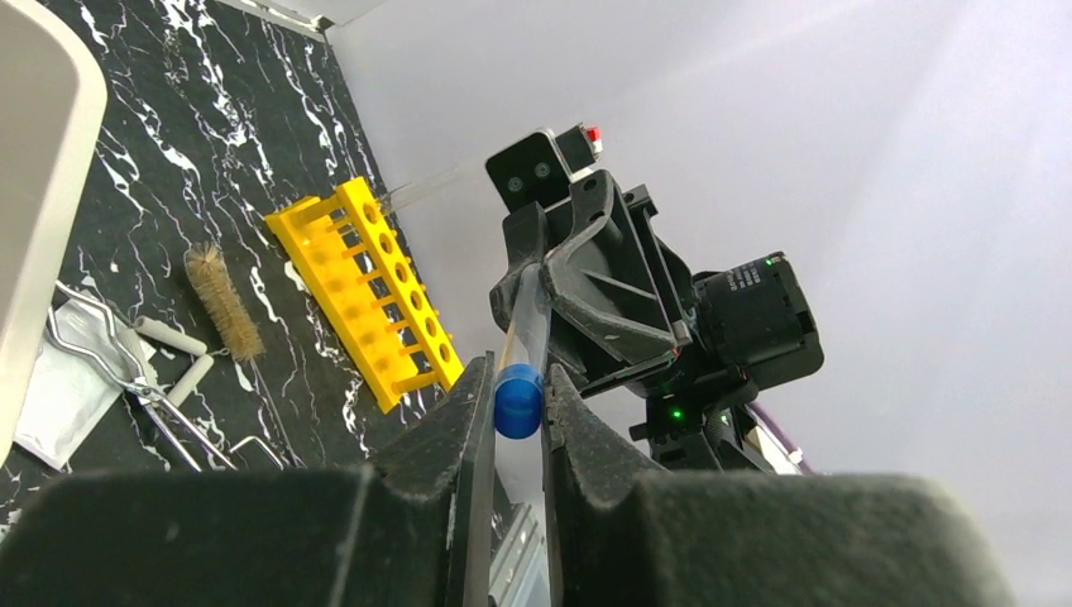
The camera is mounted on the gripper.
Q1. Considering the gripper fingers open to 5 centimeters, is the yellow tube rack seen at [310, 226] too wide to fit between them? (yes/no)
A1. Yes

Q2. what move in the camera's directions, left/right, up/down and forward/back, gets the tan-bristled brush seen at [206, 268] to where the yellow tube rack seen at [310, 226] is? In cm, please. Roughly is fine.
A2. Right: 3 centimeters, then up: 5 centimeters, then forward: 14 centimeters

